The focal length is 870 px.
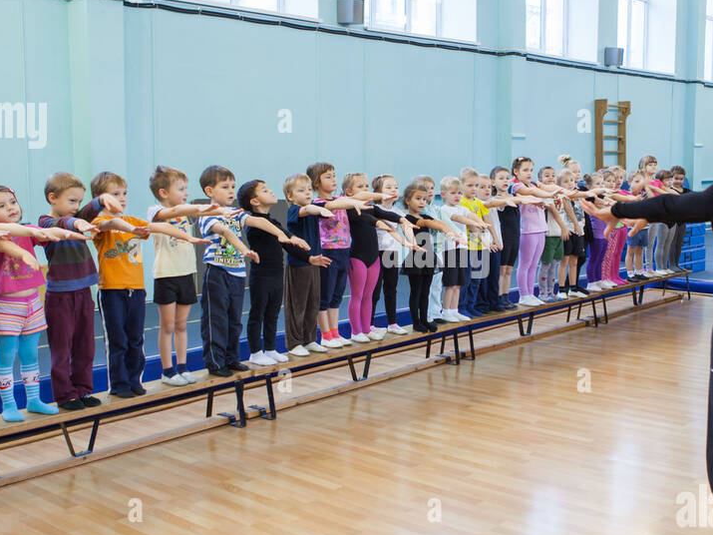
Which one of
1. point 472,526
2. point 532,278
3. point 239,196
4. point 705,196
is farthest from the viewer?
point 532,278

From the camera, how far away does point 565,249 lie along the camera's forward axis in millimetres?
8452

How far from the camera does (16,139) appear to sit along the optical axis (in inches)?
284

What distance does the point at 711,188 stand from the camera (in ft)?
9.52

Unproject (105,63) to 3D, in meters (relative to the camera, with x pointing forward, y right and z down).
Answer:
(7.39, -2.03, -1.66)

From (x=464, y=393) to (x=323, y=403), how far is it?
1.00m

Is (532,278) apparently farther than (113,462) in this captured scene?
Yes

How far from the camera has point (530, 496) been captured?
4.15 metres

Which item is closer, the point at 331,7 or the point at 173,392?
the point at 173,392

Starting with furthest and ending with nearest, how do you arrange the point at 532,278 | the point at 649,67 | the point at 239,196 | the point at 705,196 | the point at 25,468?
the point at 649,67, the point at 532,278, the point at 239,196, the point at 25,468, the point at 705,196

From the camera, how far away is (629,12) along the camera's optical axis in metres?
14.9

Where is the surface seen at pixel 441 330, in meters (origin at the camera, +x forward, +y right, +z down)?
(6.71, 0.66, 0.49)

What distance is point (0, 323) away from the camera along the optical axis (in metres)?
4.42

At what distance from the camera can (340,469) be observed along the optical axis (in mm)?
4617

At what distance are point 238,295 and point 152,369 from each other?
48.8 inches

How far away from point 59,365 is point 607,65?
35.7ft

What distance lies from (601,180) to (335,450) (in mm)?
5270

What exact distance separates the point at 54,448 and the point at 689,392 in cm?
418

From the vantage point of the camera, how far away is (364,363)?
670 centimetres

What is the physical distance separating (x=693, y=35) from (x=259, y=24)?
995cm

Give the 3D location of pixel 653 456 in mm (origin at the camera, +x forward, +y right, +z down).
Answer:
(4690, 1650, 1050)

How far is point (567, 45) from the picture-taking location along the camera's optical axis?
1342 centimetres

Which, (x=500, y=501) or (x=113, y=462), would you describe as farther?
(x=113, y=462)
